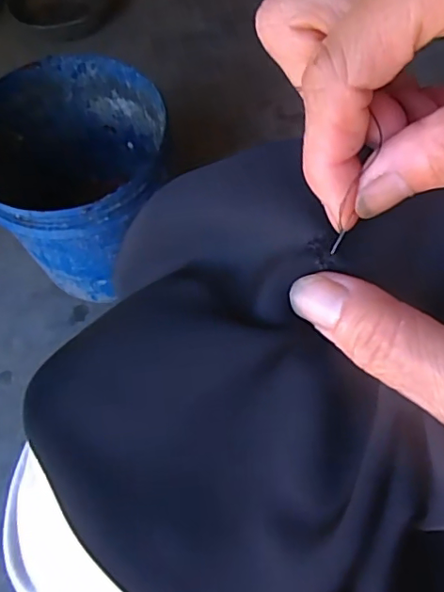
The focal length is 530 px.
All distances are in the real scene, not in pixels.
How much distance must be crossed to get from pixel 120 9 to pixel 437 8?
3.657 ft

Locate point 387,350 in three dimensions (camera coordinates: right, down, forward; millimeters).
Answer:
(45, 15, 144)

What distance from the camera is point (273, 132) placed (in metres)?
0.97

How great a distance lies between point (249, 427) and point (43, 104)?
0.69m

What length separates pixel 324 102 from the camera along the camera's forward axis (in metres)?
0.13

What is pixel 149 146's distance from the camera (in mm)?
798

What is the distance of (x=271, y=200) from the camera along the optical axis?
178 millimetres

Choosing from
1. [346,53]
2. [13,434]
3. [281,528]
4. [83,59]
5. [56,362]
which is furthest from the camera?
[13,434]

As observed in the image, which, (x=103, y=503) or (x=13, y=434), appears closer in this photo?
(x=103, y=503)

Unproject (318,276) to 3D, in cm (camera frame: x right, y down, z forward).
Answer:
(2.9, -0.6, 16.0)

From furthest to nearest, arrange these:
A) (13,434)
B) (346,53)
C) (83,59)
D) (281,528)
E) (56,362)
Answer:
(13,434) → (83,59) → (56,362) → (281,528) → (346,53)

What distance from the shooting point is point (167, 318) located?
0.18m

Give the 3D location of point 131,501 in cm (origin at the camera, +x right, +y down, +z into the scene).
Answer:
(-2.8, 6.5, 17.5)

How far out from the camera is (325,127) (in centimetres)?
13.7

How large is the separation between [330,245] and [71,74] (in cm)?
66.2

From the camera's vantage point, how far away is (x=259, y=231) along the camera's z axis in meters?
0.18

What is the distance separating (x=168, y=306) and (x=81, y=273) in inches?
22.68

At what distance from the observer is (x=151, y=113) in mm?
715

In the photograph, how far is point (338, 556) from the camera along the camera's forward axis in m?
0.14

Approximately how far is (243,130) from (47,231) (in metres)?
0.47

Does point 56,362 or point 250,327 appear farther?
point 56,362

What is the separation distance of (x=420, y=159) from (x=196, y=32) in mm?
1117

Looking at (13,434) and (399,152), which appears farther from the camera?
(13,434)
